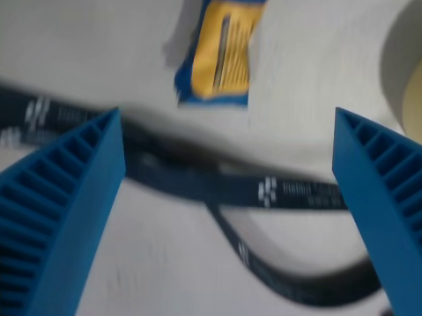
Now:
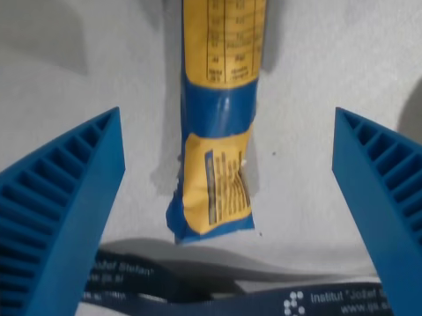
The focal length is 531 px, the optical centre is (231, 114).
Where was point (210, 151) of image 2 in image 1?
[228, 16]
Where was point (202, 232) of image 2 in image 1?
[204, 97]
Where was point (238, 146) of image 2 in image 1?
[252, 19]
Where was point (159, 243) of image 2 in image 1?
[157, 114]
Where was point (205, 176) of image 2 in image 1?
[219, 40]
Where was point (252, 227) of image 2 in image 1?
[245, 107]
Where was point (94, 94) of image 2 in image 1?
out of view
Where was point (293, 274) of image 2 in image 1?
[270, 165]
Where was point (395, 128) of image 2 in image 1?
[383, 40]
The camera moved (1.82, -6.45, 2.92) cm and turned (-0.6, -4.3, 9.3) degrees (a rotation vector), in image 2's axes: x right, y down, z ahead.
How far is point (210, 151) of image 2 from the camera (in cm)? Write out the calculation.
In image 1: (228, 16)
Lens distortion: small
Corrected for the turn = (228, 16) rotated by (0.6, 4.3, -9.3) degrees = (251, 9)
Shift in y = 9 - 151 = -142 px
Pixels from centre = 9 - 114 = -105 px
Depth = (focal length × move down - pixels from centre × move ahead) / shift = (531 × (-6.45) - (-105) × 2.92) / (-142) = (-3424.95 - (-306.6)) / (-142) = -3118.35 / (-142) = 22.0 cm
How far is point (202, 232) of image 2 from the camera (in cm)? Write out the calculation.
In image 1: (204, 97)
Lens distortion: small
Corrected for the turn = (204, 97) rotated by (0.6, 4.3, -9.3) degrees = (241, 93)
Shift in y = 93 - 232 = -139 px
Pixels from centre = 93 - 114 = -21 px
Depth = (focal length × move down - pixels from centre × move ahead) / shift = (531 × (-6.45) - (-21) × 2.92) / (-139) = (-3424.95 - (-61.32)) / (-139) = -3363.63 / (-139) = 24.2 cm
